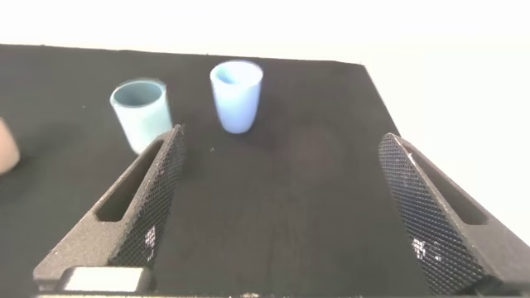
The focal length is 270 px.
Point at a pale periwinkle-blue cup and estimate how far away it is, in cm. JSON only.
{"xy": [236, 75], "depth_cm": 45.8}
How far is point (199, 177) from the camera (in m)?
0.398
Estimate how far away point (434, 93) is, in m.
0.624
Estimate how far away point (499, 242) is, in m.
0.074
